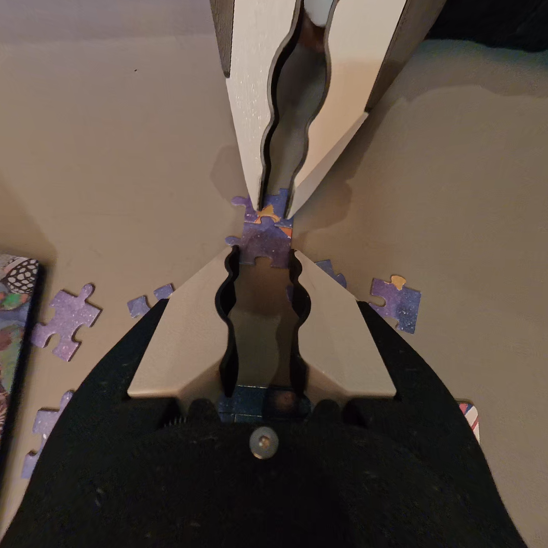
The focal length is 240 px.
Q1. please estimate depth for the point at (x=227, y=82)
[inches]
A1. around 4.5 in

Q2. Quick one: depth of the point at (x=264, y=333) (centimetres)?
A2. around 14.3 cm

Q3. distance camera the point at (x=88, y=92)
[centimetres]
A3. around 16.7 cm

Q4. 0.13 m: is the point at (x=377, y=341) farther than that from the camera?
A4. nope

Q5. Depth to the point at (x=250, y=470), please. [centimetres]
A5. around 4.6 cm

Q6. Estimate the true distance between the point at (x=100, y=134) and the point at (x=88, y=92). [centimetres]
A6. around 3.5 cm

